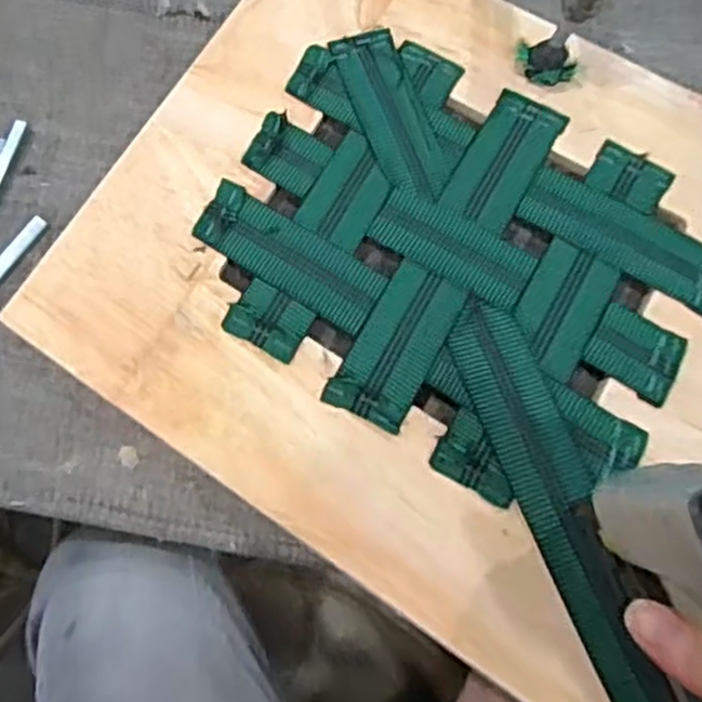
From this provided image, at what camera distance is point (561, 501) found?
0.50 m

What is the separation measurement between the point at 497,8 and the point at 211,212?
10.59 inches

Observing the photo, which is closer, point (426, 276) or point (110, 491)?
point (110, 491)

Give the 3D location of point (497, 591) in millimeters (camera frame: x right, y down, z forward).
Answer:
(70, 121, 480)

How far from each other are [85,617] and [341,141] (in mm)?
334

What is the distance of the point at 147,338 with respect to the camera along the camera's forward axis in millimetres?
472

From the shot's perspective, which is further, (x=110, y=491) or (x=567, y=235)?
(x=567, y=235)

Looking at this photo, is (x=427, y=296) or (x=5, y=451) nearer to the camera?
(x=5, y=451)

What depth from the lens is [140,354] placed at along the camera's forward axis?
0.47m

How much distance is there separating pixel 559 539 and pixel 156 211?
29.7 centimetres

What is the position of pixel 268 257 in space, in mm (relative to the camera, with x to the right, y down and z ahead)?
(-53, -60, 500)

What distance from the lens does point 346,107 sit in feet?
1.76

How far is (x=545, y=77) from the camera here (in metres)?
0.56

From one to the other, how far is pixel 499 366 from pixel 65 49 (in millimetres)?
368

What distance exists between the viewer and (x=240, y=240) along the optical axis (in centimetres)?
49.9

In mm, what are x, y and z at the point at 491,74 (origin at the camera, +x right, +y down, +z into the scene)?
(98, -197, 565)

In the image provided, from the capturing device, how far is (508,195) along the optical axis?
0.54 metres

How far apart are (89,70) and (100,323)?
0.20 meters

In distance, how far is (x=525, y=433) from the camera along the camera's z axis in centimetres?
50.4

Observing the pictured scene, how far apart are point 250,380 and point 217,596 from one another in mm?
131

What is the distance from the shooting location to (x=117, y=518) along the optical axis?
46.4 cm
